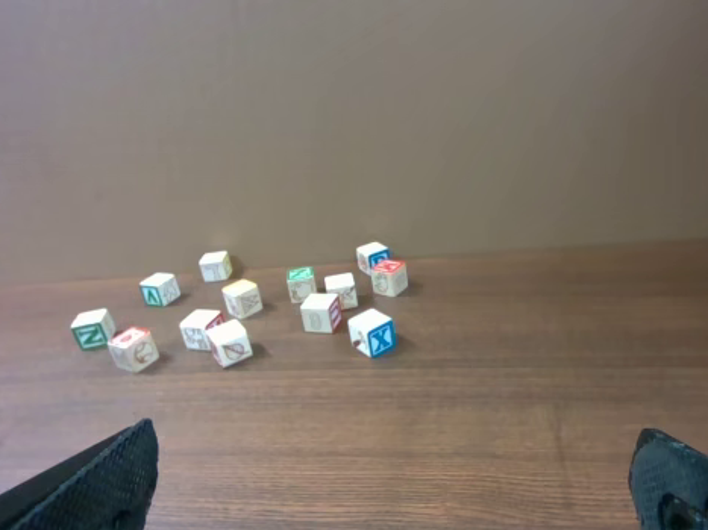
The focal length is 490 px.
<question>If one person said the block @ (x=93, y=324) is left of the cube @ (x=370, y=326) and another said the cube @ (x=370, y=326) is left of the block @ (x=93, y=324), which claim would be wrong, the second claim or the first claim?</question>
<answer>the second claim</answer>
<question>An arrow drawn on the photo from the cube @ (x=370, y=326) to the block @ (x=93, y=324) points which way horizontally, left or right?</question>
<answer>left</answer>
